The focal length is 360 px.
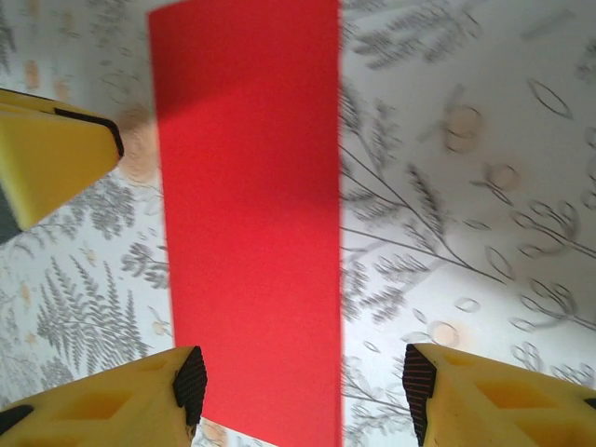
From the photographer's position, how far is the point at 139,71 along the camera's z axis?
0.182 metres

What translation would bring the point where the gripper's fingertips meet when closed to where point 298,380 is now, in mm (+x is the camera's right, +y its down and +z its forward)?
(-2, 34, 67)

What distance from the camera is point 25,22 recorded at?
9.15 inches

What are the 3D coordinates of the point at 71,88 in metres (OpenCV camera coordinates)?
(-0.139, -0.082, 0.218)

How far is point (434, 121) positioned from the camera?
11.3 cm

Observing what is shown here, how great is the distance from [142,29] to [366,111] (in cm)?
12.6

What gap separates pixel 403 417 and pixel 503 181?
0.093 metres

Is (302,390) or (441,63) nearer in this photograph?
(441,63)

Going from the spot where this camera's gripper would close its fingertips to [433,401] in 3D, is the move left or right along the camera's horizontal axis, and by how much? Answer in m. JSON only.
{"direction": "right", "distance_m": 0.027}

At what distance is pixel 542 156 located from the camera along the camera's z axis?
99mm

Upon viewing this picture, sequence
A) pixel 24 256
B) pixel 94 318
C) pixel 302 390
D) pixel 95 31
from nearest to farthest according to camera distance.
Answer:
pixel 302 390 < pixel 95 31 < pixel 94 318 < pixel 24 256

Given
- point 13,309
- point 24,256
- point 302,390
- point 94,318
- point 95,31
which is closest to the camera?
point 302,390

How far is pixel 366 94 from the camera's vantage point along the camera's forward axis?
0.123 meters

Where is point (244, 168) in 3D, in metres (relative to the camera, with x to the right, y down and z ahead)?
(-0.024, -0.024, 0.156)

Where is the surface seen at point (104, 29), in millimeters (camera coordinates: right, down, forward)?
(-104, -103, 191)

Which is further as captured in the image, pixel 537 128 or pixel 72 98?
pixel 72 98

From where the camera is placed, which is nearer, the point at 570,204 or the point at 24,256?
the point at 570,204

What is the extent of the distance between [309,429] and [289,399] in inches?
0.61

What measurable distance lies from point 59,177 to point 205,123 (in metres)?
0.067

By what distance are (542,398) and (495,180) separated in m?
0.062

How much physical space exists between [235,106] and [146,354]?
162mm

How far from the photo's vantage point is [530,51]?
9.7 cm

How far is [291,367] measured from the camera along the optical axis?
0.161 metres

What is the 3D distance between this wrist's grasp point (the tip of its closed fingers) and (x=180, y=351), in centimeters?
3.1

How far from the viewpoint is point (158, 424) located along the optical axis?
2.54 inches

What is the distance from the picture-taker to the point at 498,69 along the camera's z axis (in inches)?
3.98

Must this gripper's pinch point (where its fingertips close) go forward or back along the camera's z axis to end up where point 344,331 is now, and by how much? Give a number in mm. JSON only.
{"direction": "forward", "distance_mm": 50}
